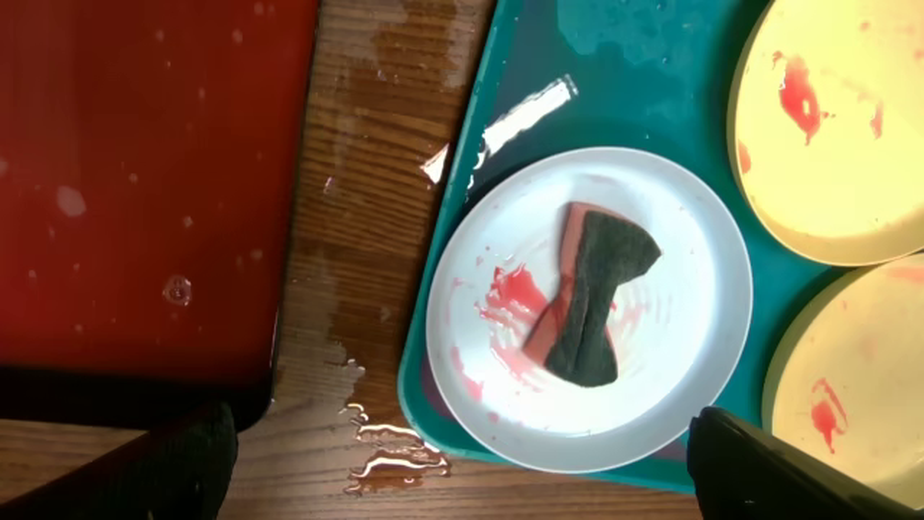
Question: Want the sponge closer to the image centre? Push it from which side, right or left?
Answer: Right

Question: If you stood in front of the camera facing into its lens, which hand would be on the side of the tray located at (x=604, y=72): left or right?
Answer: Left

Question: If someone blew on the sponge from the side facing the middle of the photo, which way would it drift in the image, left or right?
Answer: Right

